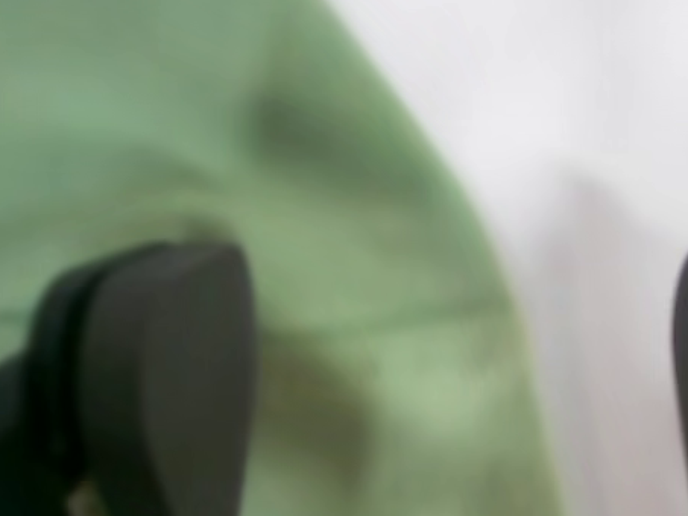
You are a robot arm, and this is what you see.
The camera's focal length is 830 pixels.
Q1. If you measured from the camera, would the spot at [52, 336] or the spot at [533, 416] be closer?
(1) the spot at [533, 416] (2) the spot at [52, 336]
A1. 2

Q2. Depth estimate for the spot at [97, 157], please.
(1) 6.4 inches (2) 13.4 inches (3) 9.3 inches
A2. 1

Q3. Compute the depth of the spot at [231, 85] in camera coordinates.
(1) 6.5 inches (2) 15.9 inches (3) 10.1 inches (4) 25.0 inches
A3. 1

